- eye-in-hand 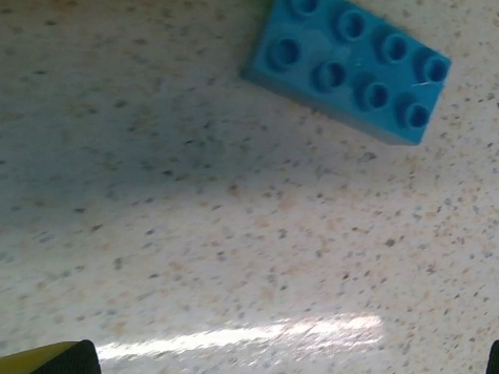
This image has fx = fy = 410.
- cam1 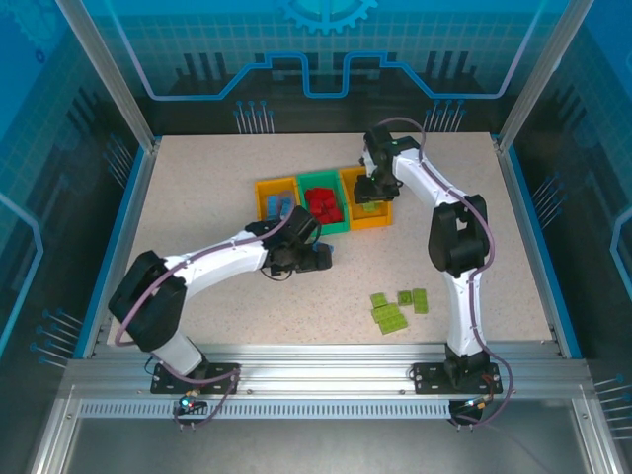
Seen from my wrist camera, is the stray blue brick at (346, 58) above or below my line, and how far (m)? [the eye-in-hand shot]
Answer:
up 0.058 meters
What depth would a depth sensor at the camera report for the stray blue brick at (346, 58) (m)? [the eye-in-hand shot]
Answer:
0.129 meters
